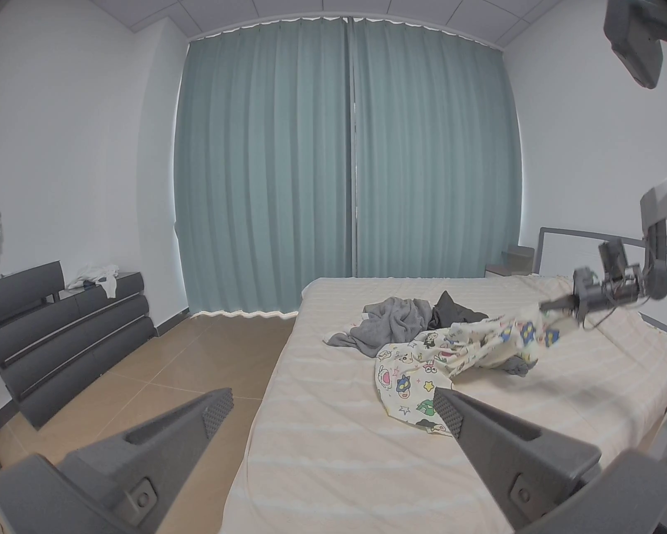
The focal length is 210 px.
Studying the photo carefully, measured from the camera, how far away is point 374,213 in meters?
1.736

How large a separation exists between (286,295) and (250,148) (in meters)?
1.311

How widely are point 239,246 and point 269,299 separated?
21.64 inches

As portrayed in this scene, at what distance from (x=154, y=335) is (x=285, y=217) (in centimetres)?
148.8

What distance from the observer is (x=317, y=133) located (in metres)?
1.598

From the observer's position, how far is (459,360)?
434 mm

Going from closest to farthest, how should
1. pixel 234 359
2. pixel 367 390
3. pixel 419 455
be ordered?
pixel 419 455
pixel 367 390
pixel 234 359

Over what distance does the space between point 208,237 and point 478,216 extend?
8.074ft

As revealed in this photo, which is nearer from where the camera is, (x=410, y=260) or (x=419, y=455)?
(x=419, y=455)

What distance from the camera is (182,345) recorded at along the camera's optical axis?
1330mm

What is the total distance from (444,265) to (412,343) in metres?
1.549

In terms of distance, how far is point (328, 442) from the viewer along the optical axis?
302mm

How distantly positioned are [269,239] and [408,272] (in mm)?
1230

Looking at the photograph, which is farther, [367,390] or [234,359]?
[234,359]

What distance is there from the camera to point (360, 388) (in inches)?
17.53

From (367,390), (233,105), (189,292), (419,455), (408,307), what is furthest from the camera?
(189,292)

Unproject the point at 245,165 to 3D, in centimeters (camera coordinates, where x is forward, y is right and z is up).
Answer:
(164.3, -72.8, 85.8)

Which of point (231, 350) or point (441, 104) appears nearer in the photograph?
point (231, 350)

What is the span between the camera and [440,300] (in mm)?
674

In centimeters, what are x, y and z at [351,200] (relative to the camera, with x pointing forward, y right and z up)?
(169.9, 14.4, 53.8)

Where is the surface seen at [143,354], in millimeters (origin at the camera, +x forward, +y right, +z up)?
(1140, -1367, -601)

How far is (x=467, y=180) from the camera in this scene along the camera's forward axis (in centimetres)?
167.3

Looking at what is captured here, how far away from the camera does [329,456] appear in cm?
27.4
